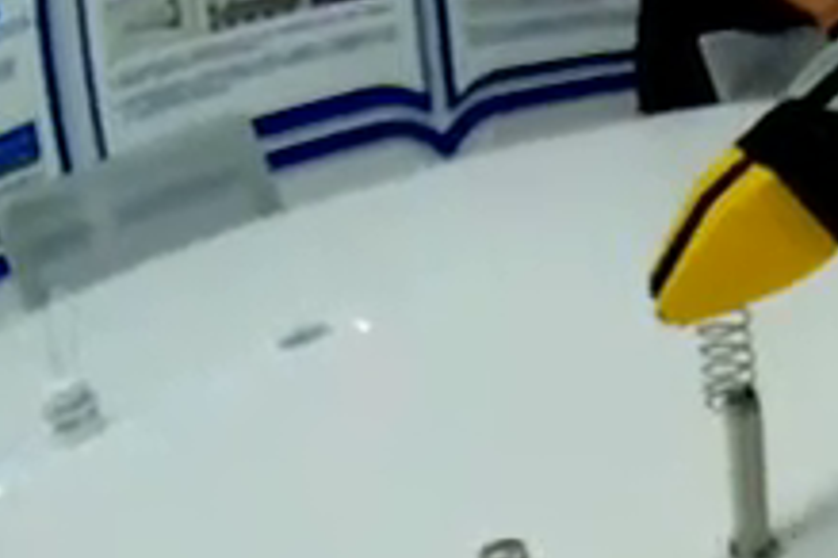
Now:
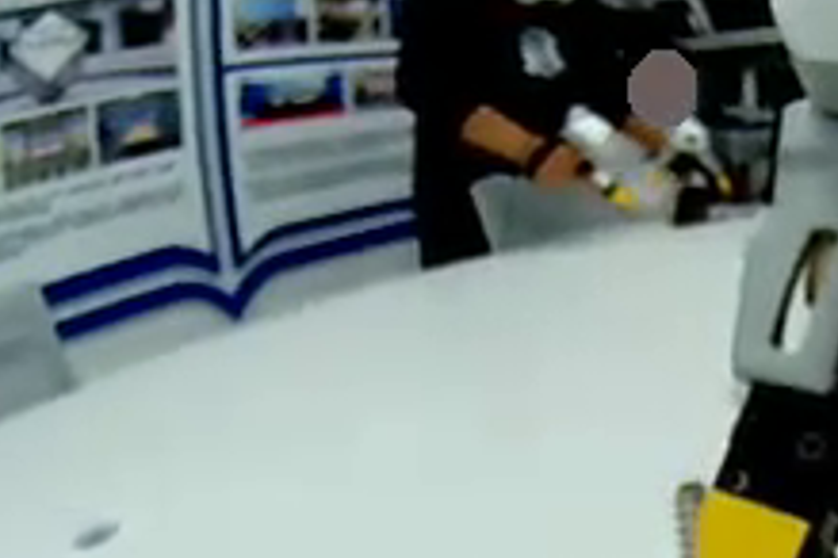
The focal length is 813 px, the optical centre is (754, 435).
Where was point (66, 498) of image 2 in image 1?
[272, 305]
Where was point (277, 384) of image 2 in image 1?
[498, 208]
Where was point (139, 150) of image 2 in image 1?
out of view
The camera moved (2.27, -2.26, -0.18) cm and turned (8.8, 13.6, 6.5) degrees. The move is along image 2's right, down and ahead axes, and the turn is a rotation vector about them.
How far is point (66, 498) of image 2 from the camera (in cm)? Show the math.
Match in image 1: (272, 305)
Lens distortion: too large to triangulate
Estimated depth ≈ 45.8 cm
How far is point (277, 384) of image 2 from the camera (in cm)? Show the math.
Match in image 1: (498, 208)
Lens distortion: too large to triangulate
Estimated depth ≈ 69.3 cm
